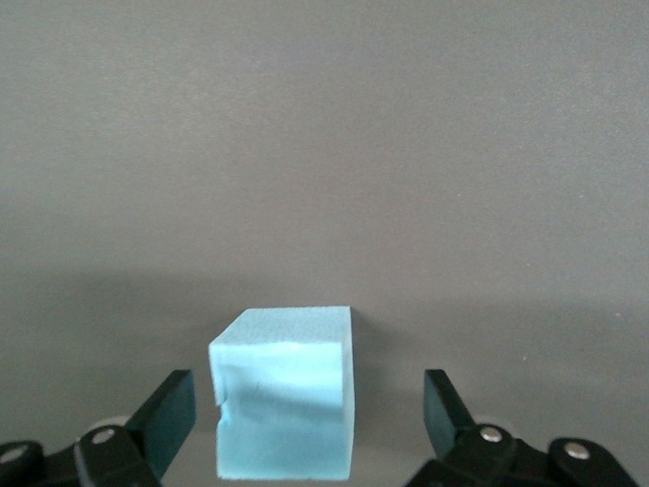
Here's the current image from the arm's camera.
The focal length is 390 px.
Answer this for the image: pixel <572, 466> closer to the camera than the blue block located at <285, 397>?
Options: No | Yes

Yes

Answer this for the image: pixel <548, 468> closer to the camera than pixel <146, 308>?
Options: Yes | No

Yes

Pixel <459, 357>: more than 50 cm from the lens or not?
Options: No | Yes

No

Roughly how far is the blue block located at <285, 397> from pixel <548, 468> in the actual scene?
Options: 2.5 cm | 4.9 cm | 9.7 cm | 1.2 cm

9.7 cm

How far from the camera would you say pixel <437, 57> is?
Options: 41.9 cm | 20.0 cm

20.0 cm

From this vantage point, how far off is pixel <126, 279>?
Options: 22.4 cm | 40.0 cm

22.4 cm

